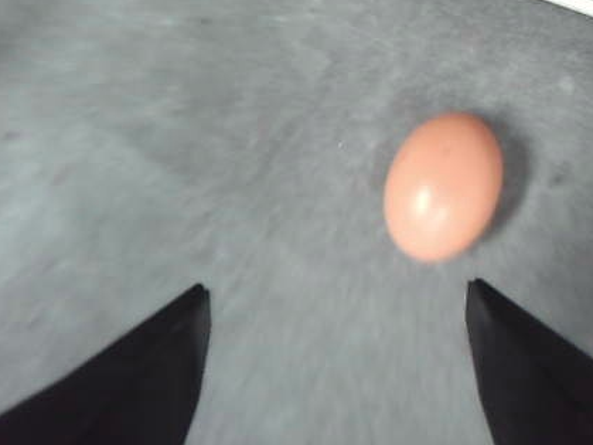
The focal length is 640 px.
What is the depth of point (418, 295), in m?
0.260
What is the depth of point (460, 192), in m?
0.235
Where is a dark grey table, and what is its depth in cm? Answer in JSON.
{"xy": [87, 95], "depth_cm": 33.6}
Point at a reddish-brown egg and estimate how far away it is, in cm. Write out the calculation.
Location: (442, 186)
Edge pixels: (443, 114), (443, 260)
Size in pixels = 260 - 114 = 146 px
Physical size: about 5.6 cm
Distance from the camera = focal length * physical size / size in pixels = 640 * 5.6 / 146 = 24.5 cm
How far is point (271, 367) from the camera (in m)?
0.267
